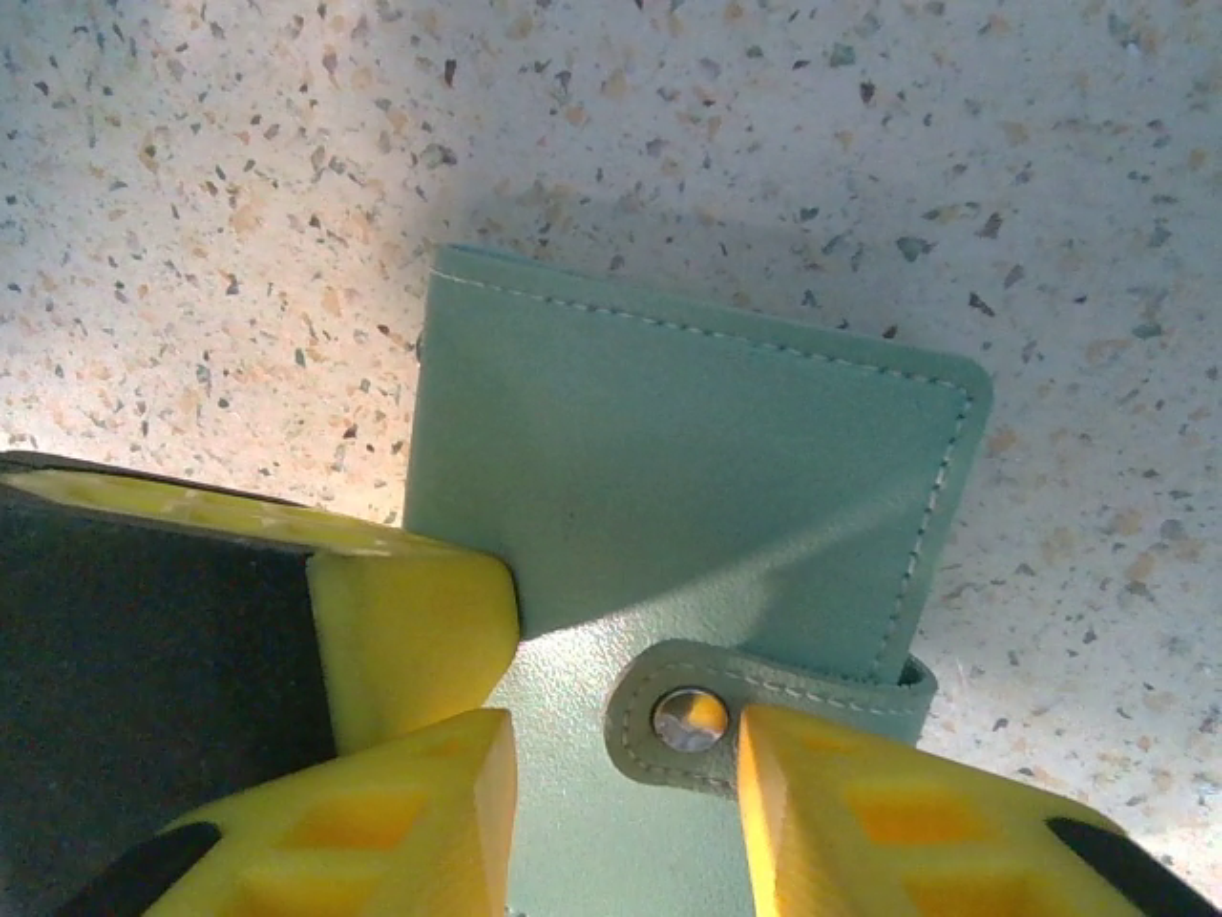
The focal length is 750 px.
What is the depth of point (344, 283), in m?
0.123
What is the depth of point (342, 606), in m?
0.079
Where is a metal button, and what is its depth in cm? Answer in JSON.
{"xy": [690, 717], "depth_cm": 9.9}
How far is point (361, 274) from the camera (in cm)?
12.2
